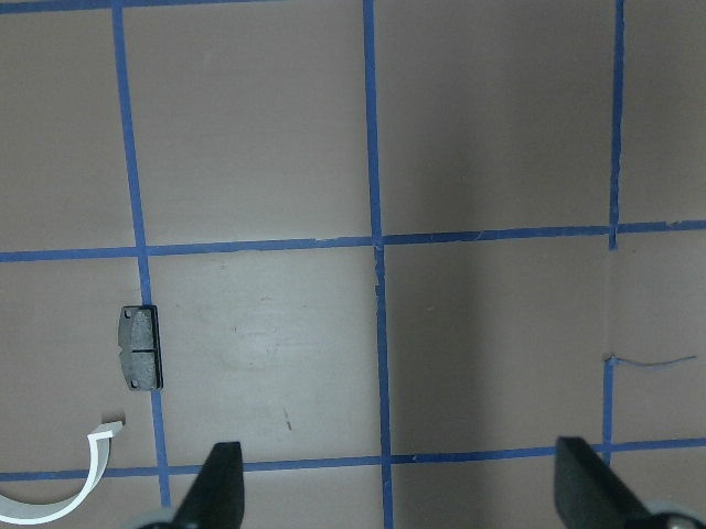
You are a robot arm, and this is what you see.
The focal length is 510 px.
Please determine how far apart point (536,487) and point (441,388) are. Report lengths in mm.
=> 158mm.
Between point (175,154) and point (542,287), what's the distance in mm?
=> 394mm.
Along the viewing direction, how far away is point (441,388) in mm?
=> 544mm.
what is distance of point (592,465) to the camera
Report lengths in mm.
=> 126mm.
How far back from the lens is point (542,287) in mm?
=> 532mm.
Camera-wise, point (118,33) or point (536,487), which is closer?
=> Point (118,33).
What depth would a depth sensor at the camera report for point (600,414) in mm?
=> 553mm.
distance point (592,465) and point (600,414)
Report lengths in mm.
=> 487mm.
